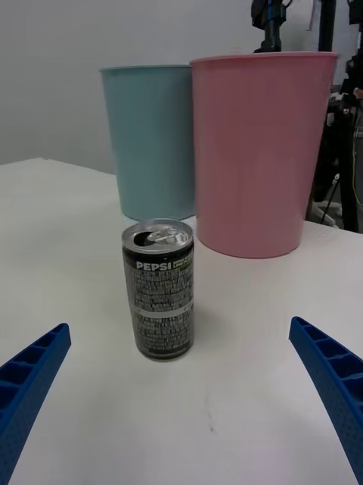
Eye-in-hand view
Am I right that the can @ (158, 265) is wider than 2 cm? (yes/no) yes
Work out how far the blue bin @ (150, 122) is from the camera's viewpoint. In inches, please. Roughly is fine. 16 in
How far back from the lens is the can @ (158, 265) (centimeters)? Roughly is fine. 20 cm
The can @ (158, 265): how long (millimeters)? 112 mm
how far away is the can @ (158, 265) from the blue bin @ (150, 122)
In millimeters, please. 279 mm
